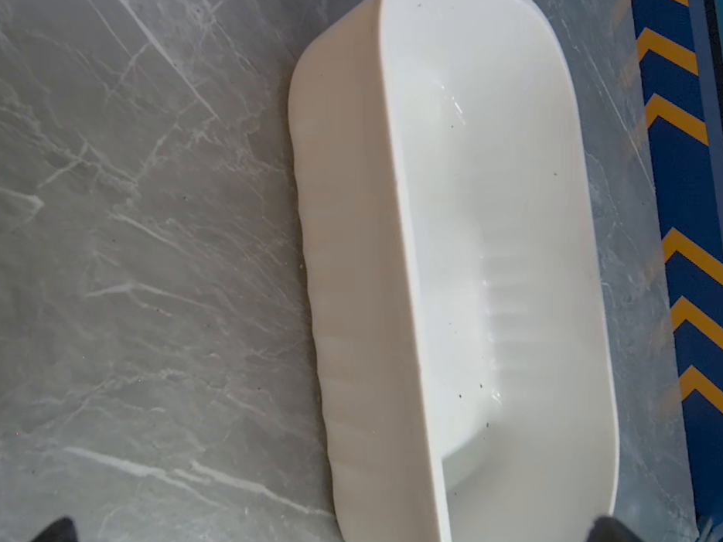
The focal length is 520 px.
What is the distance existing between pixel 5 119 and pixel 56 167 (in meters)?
0.02

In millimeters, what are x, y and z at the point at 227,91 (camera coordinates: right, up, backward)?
(-51, 64, -194)

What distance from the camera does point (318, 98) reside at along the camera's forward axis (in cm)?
19.4

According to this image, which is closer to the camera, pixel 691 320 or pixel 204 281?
pixel 204 281

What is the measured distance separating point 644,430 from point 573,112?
375 millimetres

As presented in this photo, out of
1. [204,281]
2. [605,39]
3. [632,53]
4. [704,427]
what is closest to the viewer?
[204,281]

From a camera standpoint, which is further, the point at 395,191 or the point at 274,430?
the point at 274,430

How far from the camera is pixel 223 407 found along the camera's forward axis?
0.603 feet

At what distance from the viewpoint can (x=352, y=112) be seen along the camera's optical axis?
0.18 meters

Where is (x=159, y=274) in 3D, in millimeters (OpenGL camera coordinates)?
(-67, -1, -170)

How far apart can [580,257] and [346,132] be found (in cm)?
16.8

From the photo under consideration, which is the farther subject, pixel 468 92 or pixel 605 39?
pixel 605 39

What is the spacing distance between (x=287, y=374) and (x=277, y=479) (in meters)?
0.04

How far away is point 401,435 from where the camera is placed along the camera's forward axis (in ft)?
0.58

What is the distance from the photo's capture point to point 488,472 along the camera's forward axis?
0.986ft

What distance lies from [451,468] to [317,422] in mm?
102

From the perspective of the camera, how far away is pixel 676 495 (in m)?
0.58

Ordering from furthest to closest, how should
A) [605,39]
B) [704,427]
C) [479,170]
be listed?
[704,427] > [605,39] > [479,170]

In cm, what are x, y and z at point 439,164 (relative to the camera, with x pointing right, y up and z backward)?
(4.3, 5.6, -29.3)

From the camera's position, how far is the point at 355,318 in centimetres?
19.0

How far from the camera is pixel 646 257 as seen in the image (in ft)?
1.84

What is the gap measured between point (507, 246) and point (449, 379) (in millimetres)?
83

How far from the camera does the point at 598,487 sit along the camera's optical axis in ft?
0.92
